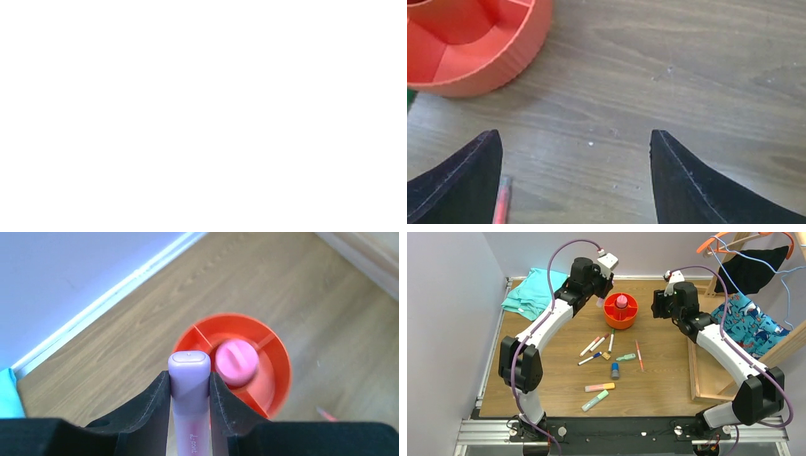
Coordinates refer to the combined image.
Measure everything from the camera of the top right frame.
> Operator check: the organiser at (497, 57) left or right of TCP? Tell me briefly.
Left for the organiser at (497, 57).
